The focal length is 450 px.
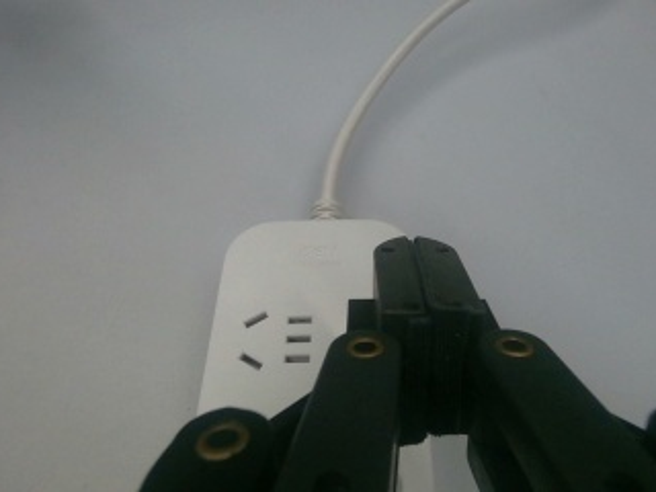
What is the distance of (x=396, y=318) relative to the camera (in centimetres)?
7.8

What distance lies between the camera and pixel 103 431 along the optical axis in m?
0.168

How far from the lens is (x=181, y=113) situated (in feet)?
0.842

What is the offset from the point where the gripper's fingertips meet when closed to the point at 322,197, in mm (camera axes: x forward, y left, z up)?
(84, 19, 27)

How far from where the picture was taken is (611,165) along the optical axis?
8.66 inches

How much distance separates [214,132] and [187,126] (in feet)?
0.054

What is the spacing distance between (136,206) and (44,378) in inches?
3.32

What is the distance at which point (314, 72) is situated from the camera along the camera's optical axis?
0.271 metres

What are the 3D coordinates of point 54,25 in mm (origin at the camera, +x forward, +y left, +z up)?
(311, 182, 148)

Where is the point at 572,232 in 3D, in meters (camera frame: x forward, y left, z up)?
(0.200, -0.115, 0.006)

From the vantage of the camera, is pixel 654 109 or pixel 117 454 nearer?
pixel 117 454

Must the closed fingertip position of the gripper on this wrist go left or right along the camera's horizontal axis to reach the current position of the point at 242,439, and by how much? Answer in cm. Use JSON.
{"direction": "left", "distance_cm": 2.9}

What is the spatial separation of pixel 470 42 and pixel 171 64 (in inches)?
7.45

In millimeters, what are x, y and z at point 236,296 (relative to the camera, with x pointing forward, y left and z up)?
(160, 32, -18)

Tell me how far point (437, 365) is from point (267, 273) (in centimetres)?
9.6

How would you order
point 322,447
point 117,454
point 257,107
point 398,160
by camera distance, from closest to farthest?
point 322,447
point 117,454
point 398,160
point 257,107

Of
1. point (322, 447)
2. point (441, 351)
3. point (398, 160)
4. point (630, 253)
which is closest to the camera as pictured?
point (322, 447)

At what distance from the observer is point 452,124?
243 millimetres

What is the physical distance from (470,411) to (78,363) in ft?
0.537

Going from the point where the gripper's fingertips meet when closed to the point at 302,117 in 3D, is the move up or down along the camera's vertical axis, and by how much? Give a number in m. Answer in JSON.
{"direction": "up", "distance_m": 0.078}

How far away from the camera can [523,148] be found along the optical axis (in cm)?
23.0

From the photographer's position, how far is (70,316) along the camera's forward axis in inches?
7.64

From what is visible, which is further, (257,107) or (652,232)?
(257,107)

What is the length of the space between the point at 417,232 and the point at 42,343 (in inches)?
6.48

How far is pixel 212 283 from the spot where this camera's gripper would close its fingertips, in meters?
0.111

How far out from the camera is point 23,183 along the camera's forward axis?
0.235 meters

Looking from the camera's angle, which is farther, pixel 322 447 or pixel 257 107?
pixel 257 107
